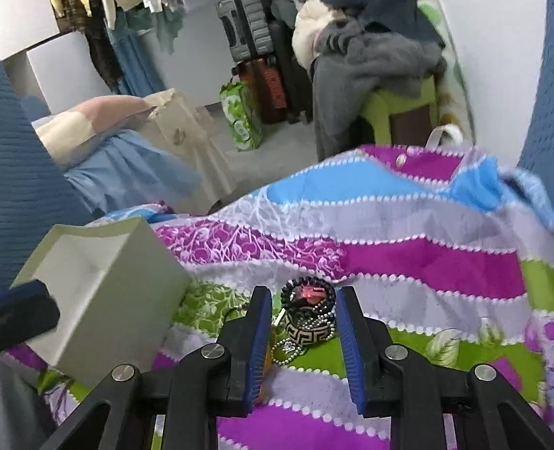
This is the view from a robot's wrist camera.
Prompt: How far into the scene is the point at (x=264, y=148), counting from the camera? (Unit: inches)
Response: Roughly 62.4 in from the viewpoint.

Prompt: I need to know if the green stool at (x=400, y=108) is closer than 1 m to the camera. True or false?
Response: true

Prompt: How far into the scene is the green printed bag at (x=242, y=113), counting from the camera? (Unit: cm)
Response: Looks like 145.9 cm.

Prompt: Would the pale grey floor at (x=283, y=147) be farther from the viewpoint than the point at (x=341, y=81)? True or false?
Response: true

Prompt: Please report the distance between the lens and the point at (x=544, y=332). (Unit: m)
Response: I'd say 0.153 m.

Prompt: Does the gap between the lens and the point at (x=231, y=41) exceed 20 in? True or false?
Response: true

